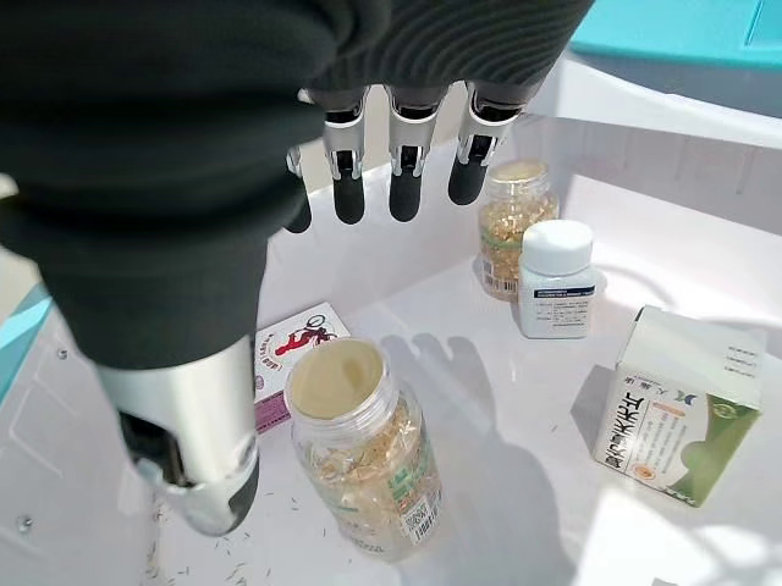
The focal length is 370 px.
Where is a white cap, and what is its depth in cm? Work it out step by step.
Pixel: (557, 244)
Edge pixels: (556, 220), (556, 275)
Apparent size = 275 - 220 = 55 px
Actual size ~ 3.6 cm
Depth = focal length * actual size / apparent size = 370 * 3.6 / 55 = 24.2 cm
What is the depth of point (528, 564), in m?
0.16
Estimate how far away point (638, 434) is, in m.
0.16
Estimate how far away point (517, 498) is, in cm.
18.1
